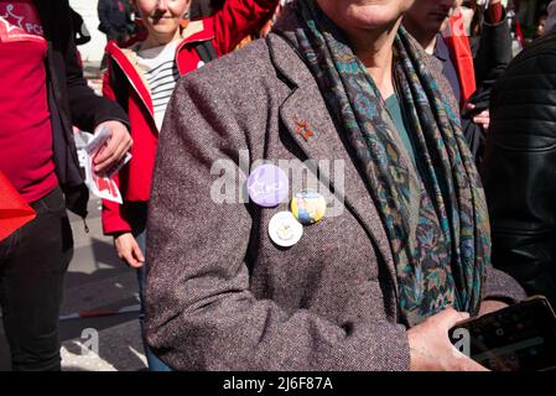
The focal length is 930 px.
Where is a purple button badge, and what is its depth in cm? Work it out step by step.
Pixel: (268, 186)
Edge pixels: (264, 165), (273, 207)
Span in the image = √((273 - 264)² + (207 - 165)²) = 43 px
Real span ≈ 5.7 cm
Distance = focal length × real span / span in the image = 930 × 5.7 / 43 = 123.3 cm
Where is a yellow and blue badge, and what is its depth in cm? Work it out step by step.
Pixel: (308, 207)
Edge pixels: (290, 204), (325, 209)
Span in the image = √((325 - 290)² + (209 - 204)²) = 35 px
Real span ≈ 4.7 cm
Distance = focal length × real span / span in the image = 930 × 4.7 / 35 = 124.9 cm
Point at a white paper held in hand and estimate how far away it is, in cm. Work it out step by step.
Pixel: (87, 163)
Edge pixels: (87, 133), (112, 201)
Span in the image = √((112 - 87)² + (201 - 133)²) = 72 px
Real span ≈ 13.6 cm
Distance = focal length × real span / span in the image = 930 × 13.6 / 72 = 175.7 cm
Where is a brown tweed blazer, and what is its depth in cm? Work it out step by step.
Pixel: (234, 246)
Edge pixels: (208, 64), (316, 369)
Span in the image = √((316 - 208)² + (369 - 64)²) = 324 px
Real span ≈ 43.5 cm
Distance = focal length × real span / span in the image = 930 × 43.5 / 324 = 124.9 cm
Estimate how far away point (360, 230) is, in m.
1.279
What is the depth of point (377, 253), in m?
1.289
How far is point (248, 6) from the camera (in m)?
2.171
